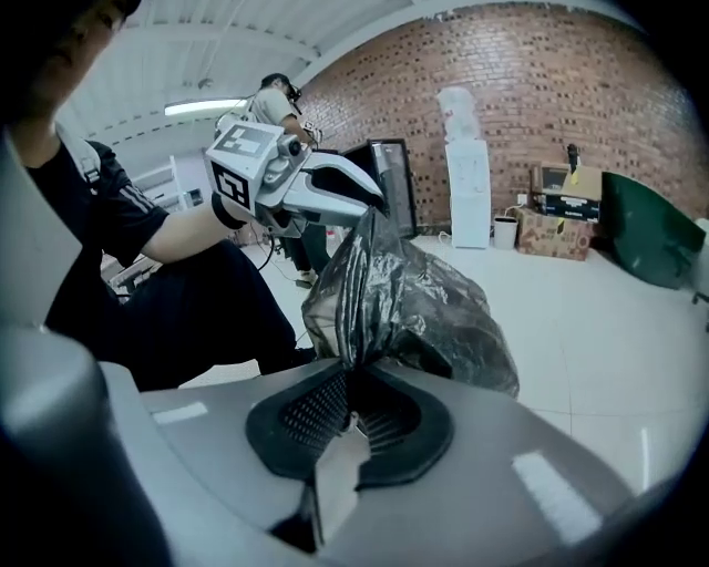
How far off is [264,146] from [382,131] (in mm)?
2097

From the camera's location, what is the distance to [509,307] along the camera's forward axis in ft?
2.039

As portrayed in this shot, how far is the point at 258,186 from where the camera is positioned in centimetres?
14.8

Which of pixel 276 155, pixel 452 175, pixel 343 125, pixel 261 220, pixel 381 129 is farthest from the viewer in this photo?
pixel 343 125

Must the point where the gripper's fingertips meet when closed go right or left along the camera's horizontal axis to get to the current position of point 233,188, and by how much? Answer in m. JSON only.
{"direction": "left", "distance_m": 0.123}

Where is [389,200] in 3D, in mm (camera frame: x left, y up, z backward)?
(-352, 790, -1606)

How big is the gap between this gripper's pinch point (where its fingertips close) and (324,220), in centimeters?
14.2

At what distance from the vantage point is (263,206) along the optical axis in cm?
16.2

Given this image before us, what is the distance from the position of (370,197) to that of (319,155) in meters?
0.085

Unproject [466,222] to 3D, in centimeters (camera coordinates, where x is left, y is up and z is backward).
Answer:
(-90.5, 45.3, -116.9)

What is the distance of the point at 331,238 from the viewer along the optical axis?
7.072 ft

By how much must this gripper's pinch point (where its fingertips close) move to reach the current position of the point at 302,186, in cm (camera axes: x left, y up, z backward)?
(5.0, 15.4, -6.0)

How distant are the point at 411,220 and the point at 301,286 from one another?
135.1 centimetres

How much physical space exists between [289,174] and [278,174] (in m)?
0.015

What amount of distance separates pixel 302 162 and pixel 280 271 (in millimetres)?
1827

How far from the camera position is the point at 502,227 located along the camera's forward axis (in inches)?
41.28

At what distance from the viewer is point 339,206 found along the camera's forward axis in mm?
166

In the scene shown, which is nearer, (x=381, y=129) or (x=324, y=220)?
(x=324, y=220)

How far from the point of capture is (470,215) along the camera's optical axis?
112.8 cm

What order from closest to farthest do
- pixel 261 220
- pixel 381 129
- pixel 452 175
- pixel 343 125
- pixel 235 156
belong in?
pixel 235 156 → pixel 261 220 → pixel 452 175 → pixel 381 129 → pixel 343 125

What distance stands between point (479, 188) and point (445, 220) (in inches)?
25.77

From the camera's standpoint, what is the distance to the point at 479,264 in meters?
1.016

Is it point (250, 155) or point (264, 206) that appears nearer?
point (250, 155)

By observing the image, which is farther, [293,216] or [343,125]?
[343,125]

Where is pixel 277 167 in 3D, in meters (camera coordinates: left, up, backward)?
(0.083, 0.118, -0.151)

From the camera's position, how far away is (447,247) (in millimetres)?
1381
